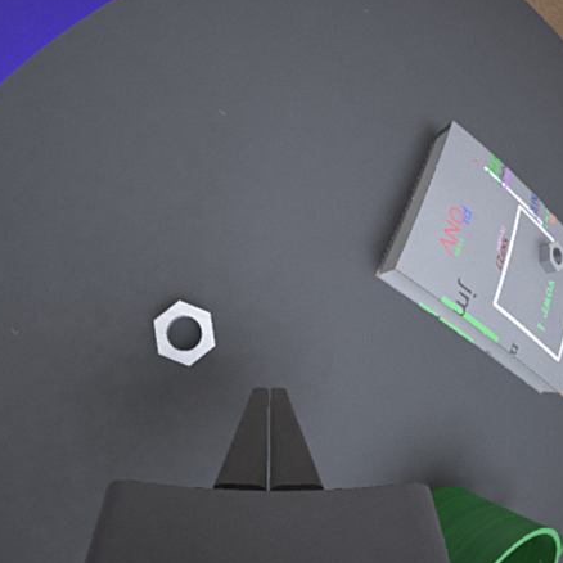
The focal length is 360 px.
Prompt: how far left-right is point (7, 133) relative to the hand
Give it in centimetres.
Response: 15.9 cm to the left, approximately.

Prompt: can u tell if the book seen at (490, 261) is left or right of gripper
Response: Right!

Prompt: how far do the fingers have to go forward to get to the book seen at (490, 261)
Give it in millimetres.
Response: Roughly 77 mm.

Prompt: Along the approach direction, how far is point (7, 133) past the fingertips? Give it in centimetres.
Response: Approximately 9.5 cm.

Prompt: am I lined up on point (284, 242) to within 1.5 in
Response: Yes.

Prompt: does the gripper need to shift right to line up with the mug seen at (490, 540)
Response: Yes.

